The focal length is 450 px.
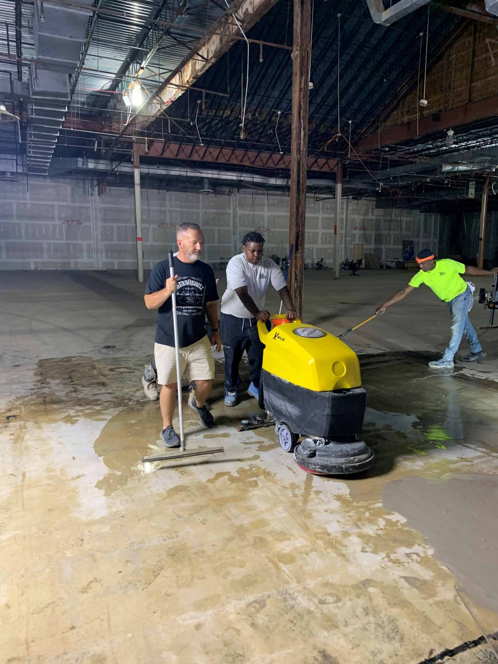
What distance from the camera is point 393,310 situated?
9.26 metres

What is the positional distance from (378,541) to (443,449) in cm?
122

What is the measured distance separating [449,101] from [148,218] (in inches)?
502

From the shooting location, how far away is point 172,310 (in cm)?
291

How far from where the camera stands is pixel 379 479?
2.57 metres

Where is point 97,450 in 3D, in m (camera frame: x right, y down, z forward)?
(-0.98, 0.77, 2.93)

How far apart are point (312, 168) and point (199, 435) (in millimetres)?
15248

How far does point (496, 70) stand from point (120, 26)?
9.33 meters

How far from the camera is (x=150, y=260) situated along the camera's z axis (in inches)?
812

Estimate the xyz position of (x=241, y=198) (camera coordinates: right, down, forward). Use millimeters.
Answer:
(-365, -6369, 21594)

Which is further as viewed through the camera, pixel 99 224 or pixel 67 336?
pixel 99 224

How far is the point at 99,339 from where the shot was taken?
631cm

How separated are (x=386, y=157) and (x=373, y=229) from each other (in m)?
8.17

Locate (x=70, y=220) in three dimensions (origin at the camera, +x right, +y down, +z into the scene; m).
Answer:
(-7.54, -4.73, 19.12)

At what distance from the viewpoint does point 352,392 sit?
2475 millimetres

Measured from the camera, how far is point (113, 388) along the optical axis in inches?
165

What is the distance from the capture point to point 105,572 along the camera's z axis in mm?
1809

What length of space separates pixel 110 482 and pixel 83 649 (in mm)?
1100

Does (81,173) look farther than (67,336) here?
Yes

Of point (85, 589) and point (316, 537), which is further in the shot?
point (316, 537)

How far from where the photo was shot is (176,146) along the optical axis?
52.2 ft

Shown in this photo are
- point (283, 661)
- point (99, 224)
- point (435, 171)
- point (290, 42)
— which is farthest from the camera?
point (99, 224)

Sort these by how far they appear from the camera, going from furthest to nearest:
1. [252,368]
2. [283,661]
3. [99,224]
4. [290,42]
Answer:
[99,224] > [290,42] > [252,368] > [283,661]
